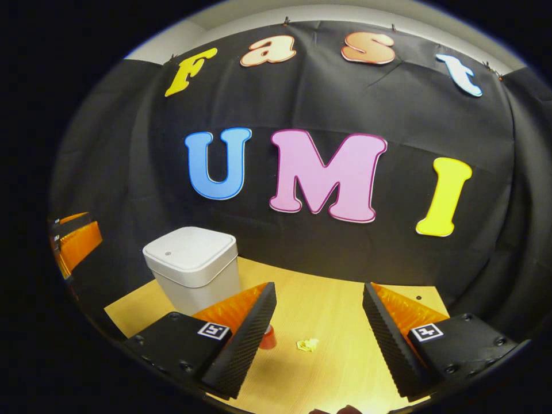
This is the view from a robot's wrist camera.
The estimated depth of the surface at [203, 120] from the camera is 63.0 centimeters.
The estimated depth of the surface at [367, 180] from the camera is 47.8 centimeters.
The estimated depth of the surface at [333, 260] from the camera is 62.2 centimeters.
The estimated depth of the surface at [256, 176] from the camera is 63.1 centimeters.
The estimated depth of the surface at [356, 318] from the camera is 43.1 centimeters.
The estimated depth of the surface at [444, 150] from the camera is 34.6 centimeters.
